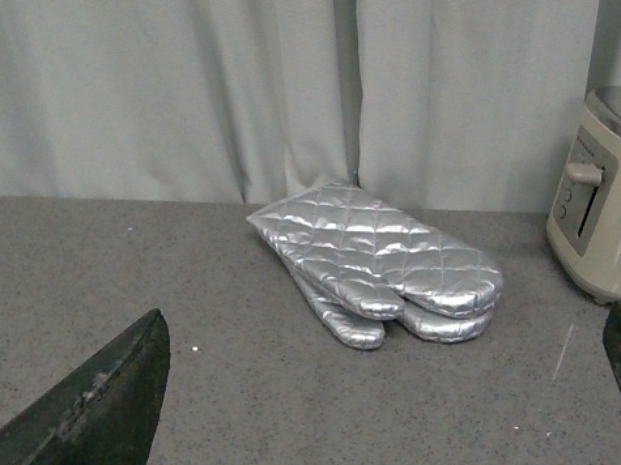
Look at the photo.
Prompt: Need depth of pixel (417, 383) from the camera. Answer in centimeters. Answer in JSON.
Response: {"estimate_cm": 44.2}

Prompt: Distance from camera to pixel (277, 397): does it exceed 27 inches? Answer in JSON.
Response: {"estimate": false}

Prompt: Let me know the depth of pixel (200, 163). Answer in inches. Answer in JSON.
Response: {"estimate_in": 26.2}

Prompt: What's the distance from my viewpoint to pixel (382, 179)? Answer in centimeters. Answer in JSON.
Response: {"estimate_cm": 65.5}

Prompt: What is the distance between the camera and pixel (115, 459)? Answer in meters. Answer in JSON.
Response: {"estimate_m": 0.080}

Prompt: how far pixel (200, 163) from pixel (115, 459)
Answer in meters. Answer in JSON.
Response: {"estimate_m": 0.608}

